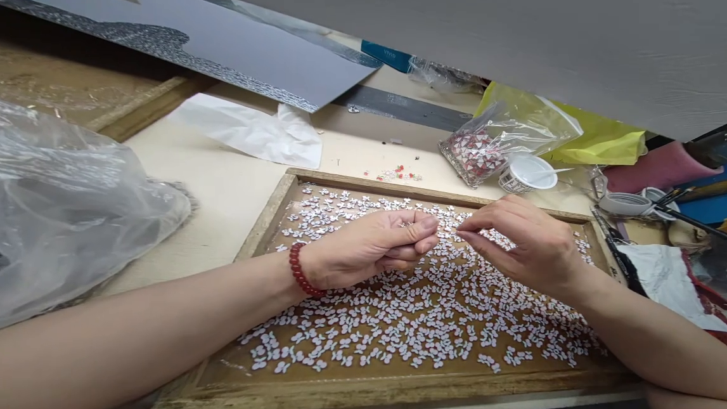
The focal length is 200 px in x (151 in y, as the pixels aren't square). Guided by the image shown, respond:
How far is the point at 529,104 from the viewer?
0.22 m

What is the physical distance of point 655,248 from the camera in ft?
0.66

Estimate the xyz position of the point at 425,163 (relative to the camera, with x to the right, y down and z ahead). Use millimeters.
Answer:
(100, -88, 314)

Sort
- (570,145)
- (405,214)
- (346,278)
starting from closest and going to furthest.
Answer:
1. (346,278)
2. (405,214)
3. (570,145)

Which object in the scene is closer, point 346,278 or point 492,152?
point 346,278

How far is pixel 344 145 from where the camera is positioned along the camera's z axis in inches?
12.75

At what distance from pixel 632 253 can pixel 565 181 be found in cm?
19.3

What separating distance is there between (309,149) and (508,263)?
0.30 metres

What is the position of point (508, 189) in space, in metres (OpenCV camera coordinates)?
(0.242, -0.035, 0.288)

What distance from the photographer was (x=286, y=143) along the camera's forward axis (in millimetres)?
315

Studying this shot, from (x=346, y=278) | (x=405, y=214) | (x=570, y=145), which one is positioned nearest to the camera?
(x=346, y=278)

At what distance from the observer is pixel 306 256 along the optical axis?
0.538 feet

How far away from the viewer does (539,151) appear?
0.689 feet

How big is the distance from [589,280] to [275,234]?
0.30 meters

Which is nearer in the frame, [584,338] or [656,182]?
[584,338]

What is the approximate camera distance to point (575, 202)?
0.29m

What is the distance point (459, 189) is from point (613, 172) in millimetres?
372

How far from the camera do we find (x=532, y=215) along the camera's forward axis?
126 mm

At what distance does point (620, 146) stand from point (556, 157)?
114 millimetres

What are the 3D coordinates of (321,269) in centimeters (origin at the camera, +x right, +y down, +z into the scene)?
(-2.8, 6.4, 16.2)

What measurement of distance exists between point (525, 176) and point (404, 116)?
26.2 centimetres

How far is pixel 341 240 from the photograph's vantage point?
16.3 centimetres
